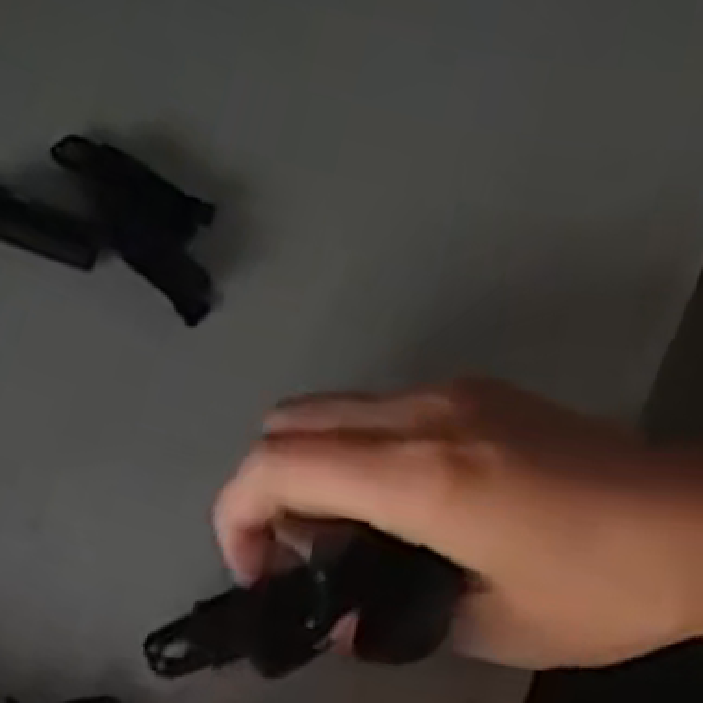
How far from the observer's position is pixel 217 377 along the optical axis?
41.7 cm

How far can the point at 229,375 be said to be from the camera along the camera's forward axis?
41.8 centimetres

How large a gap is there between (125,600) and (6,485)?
50 mm

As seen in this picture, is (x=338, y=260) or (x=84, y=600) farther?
(x=338, y=260)

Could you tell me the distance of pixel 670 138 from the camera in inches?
56.56

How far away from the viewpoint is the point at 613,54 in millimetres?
1317

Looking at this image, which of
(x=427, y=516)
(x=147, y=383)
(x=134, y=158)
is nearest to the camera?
(x=427, y=516)

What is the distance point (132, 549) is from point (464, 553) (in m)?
0.100

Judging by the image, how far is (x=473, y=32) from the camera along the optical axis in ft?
4.100

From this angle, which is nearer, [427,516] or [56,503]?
[427,516]

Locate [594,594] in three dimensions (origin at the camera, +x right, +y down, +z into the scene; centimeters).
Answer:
(5.7, 5.7, 32.9)

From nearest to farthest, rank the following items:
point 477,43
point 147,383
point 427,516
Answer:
1. point 427,516
2. point 147,383
3. point 477,43

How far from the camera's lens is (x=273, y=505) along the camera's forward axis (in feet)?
1.101

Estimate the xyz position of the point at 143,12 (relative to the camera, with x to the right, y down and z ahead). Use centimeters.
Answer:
(-10.6, -17.3, 67.8)

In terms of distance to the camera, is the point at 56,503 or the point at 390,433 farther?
the point at 56,503

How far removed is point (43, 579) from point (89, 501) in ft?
0.089

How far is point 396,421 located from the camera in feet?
1.116

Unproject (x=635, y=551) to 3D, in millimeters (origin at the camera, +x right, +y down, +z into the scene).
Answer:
(66, 46, 326)

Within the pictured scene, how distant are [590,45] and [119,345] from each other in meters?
0.971

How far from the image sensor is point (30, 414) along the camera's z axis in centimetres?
39.9

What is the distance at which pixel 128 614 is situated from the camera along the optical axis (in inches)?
14.23

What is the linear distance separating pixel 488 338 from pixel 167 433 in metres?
0.107

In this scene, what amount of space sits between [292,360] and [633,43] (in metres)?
0.986
